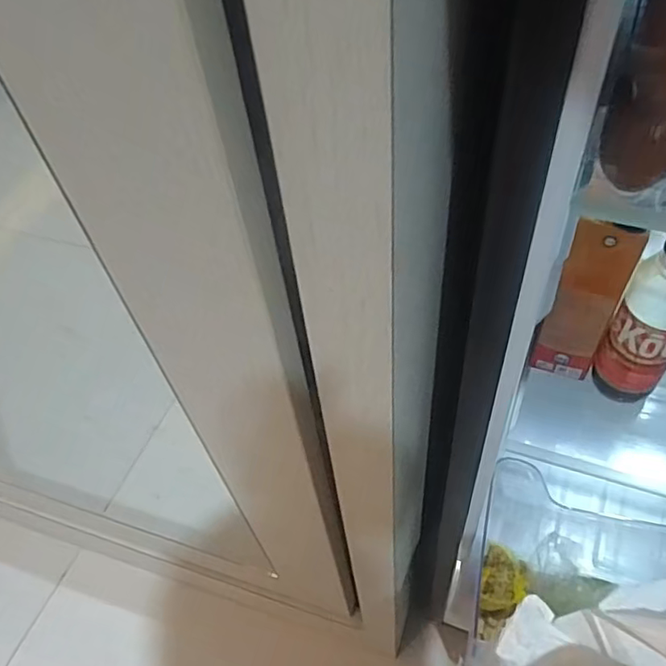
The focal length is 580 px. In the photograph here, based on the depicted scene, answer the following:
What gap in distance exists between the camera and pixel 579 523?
71.1cm

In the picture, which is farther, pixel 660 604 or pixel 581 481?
pixel 581 481

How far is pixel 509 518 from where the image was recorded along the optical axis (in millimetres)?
737

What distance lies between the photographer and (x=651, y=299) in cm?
49.5

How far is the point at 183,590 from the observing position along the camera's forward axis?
0.726m

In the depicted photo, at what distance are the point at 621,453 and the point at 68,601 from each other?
2.634 feet

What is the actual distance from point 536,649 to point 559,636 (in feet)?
0.044

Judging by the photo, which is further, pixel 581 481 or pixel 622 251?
pixel 581 481

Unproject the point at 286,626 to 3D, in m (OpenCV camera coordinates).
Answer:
(-0.058, 0.373, 0.719)

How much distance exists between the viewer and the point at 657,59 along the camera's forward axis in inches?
10.73

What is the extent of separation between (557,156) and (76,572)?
879 mm

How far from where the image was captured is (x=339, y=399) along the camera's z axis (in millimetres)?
270

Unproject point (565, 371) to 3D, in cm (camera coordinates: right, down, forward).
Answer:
(24.3, 4.1, 58.7)

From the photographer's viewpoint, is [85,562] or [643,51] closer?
[643,51]

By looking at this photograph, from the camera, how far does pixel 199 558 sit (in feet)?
2.412

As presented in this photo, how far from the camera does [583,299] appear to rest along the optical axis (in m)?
0.522

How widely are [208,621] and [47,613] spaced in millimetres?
258

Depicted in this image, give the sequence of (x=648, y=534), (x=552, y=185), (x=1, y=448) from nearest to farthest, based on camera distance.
(x=552, y=185) < (x=648, y=534) < (x=1, y=448)

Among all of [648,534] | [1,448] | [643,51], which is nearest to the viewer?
[643,51]

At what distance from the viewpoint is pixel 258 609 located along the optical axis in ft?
2.363

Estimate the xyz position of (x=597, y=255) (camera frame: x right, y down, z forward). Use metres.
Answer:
(0.222, -0.064, 0.476)

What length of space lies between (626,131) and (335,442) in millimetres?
225
